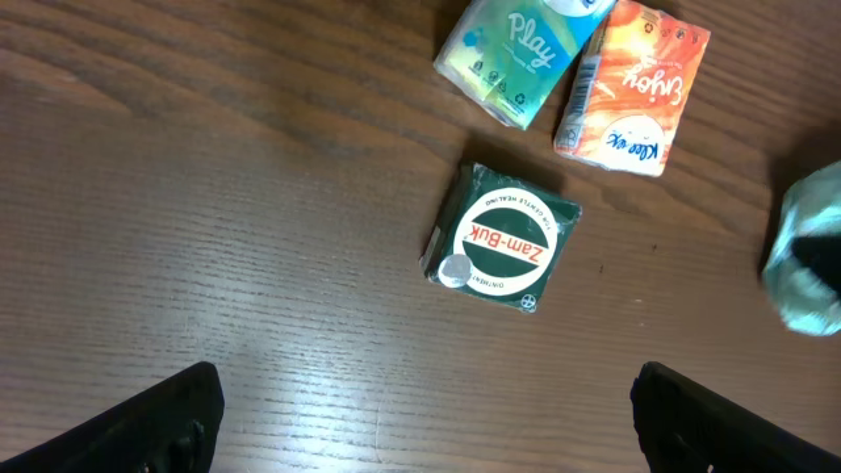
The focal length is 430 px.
**A lid slides in horizontally and hides the orange pack @ (644,54) only after hiding the green pack @ (506,222). From which side of the image does it enter: left or right?**
left

**If the orange pack @ (644,54) tows the green pack @ (506,222) behind it, which way is the pair heading in the image, left or right?**
right

